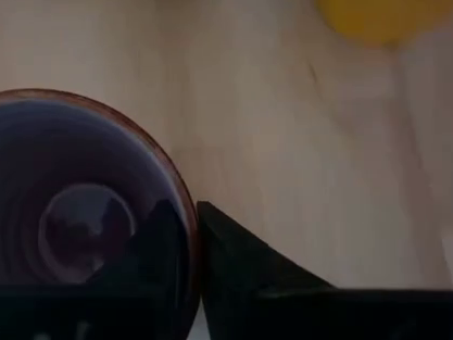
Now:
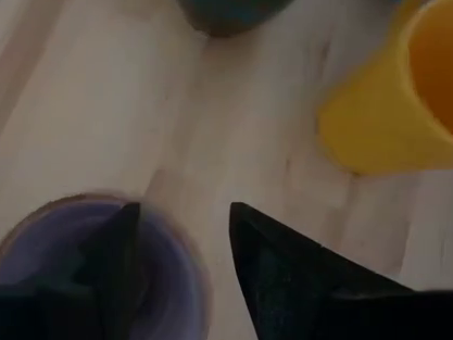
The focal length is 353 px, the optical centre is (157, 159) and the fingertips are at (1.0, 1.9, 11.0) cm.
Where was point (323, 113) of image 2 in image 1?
[325, 1]
